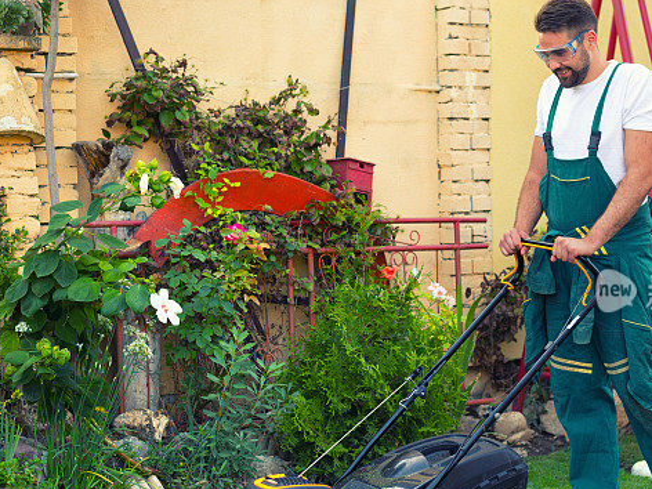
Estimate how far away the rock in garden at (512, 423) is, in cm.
610.5
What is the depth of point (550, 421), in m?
6.219
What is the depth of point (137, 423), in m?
4.762
